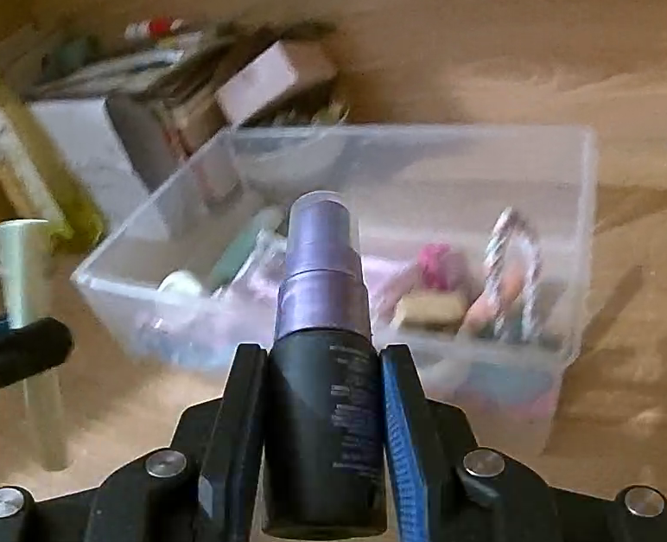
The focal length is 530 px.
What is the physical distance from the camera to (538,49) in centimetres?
35.3

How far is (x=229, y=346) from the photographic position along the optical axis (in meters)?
0.259

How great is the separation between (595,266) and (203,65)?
1.058 ft

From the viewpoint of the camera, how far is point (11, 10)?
0.468 m

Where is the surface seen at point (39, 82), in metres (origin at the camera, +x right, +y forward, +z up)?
(-0.292, 0.449, 0.183)

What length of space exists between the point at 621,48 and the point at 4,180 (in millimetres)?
525

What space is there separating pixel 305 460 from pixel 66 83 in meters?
0.430

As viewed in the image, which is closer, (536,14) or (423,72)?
(536,14)

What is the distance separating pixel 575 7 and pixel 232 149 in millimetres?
275

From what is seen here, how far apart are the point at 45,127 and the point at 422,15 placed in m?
0.321

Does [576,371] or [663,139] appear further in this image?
[663,139]

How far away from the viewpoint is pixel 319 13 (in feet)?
1.311

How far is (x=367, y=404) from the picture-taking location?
106 mm

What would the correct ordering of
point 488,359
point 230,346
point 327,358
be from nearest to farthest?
point 327,358 → point 488,359 → point 230,346

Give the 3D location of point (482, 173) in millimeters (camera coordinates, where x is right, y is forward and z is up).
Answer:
(90, 309, 58)

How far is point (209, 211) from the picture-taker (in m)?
0.365

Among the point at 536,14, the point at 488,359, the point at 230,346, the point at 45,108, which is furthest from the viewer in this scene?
the point at 45,108

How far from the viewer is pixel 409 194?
0.344 m

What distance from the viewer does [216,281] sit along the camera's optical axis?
356mm

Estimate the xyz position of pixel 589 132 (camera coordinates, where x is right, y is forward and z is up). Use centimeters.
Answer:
(14.0, 26.0, 7.3)

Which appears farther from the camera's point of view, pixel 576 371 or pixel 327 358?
pixel 576 371

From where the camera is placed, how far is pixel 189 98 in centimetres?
39.0

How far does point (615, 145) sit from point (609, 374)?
221 millimetres
